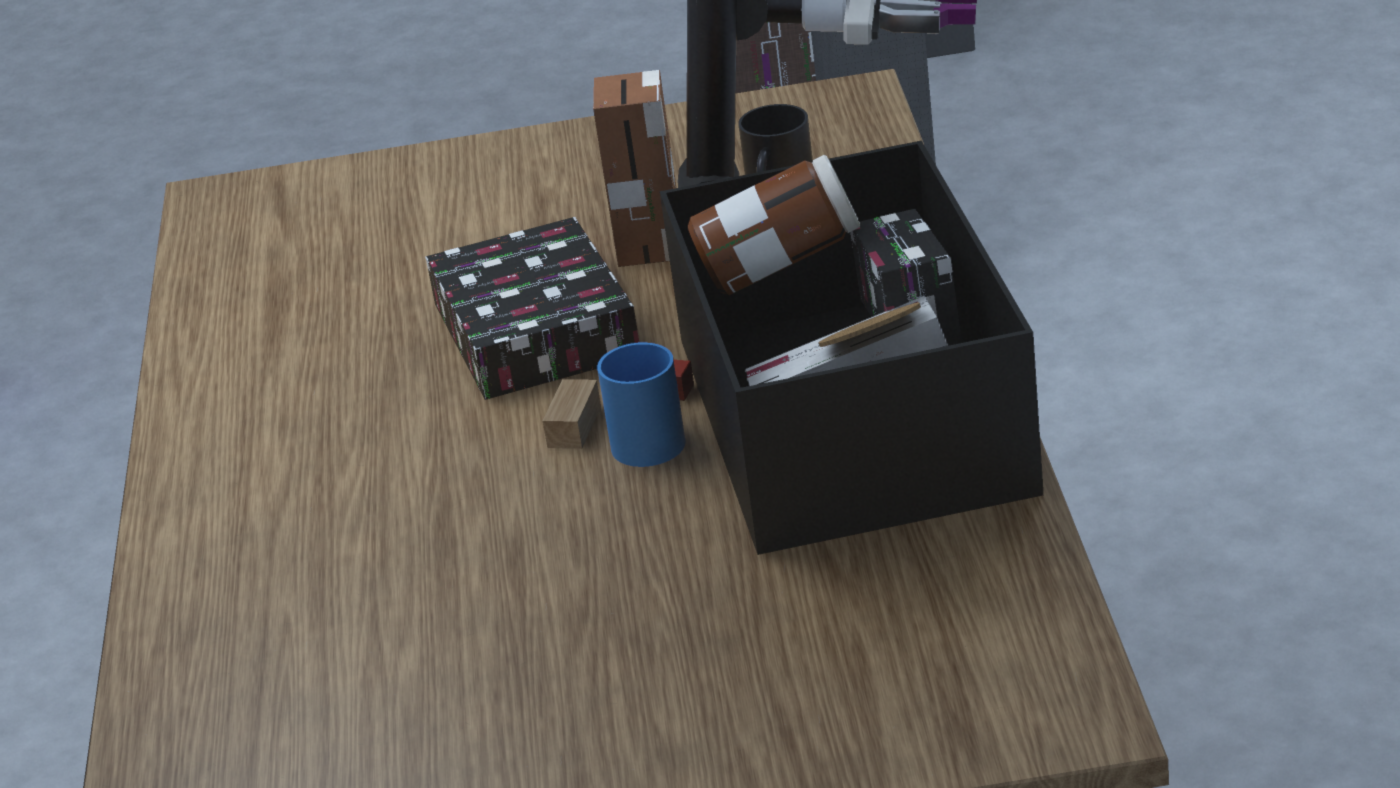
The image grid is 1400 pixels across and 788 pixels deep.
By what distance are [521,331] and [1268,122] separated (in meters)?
2.347

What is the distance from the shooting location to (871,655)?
221.5 centimetres

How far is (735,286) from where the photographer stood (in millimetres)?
2500

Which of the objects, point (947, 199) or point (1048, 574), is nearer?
point (1048, 574)

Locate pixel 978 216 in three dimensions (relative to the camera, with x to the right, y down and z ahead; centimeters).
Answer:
(46.3, -29.5, 446.0)

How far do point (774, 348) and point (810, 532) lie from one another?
32.9 centimetres

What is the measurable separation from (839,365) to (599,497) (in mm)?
263

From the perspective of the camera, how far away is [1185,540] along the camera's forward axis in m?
3.639

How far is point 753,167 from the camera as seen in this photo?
2854mm

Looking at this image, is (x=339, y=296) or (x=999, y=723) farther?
(x=339, y=296)

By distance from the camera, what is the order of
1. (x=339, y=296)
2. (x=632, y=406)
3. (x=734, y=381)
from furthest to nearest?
(x=339, y=296), (x=632, y=406), (x=734, y=381)

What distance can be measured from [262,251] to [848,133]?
66.3 cm

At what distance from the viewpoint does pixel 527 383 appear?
2.629 meters

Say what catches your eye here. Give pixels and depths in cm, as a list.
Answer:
- mug [641, 404]: 245.4 cm
- coaster [869, 324]: 234.8 cm

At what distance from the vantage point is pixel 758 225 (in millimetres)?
2474

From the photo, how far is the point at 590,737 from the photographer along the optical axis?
2169 mm

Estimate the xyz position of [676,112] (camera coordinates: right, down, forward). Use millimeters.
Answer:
(-27, -325, 3104)

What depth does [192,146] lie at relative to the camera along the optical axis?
5.047 metres
